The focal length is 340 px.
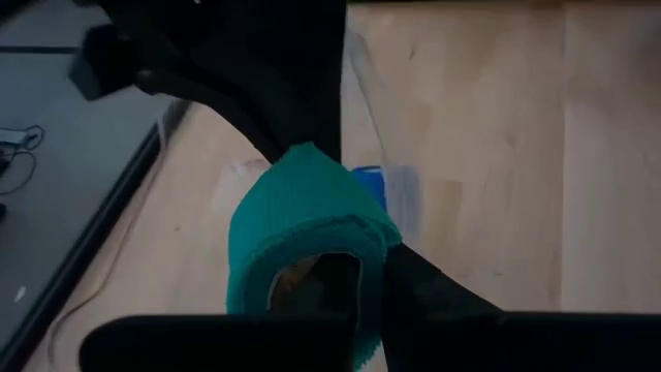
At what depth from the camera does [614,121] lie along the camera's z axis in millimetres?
327

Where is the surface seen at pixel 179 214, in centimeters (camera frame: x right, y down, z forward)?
(-18.2, 3.0, 39.5)

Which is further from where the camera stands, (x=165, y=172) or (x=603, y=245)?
(x=165, y=172)

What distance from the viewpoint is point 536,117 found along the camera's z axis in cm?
34.9

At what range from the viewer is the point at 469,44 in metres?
0.420

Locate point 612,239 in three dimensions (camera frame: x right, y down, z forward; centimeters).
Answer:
(23.5, 4.2, 27.7)

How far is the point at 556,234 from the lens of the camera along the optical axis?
289 millimetres

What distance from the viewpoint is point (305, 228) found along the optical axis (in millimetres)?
80

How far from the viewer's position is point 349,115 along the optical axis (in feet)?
1.343

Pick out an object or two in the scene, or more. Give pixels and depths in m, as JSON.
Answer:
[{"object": "coil", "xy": [305, 233], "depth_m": 0.080}]

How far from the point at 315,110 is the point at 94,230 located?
400 millimetres

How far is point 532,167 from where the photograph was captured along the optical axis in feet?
1.061

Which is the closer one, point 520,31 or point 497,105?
point 497,105

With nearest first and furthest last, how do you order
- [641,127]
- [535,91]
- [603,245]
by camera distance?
1. [603,245]
2. [641,127]
3. [535,91]

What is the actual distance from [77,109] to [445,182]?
7.210 ft

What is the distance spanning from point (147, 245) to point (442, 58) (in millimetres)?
422

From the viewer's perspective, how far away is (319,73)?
0.110 metres

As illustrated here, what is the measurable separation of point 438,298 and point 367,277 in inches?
0.97
